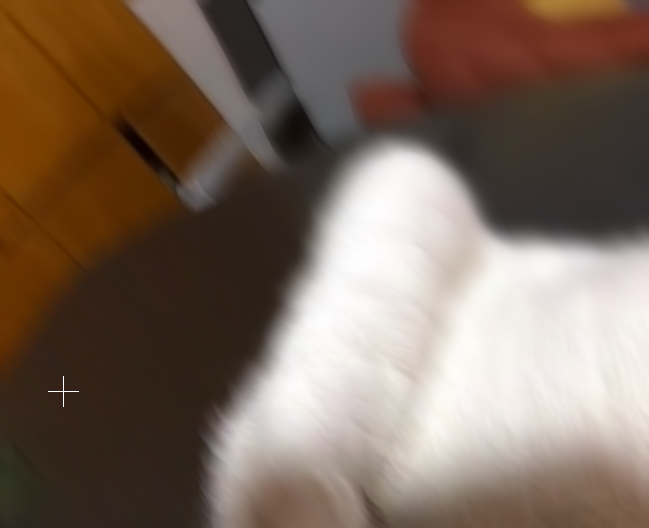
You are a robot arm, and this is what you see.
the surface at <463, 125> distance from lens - 42.1 cm.
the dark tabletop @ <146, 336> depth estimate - 45.3 cm.
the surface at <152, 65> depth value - 137.6 cm.
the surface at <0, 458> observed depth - 48.9 cm.
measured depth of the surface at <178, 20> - 134.7 cm.
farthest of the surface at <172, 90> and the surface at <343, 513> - The surface at <172, 90>.
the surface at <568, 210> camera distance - 26.3 cm.
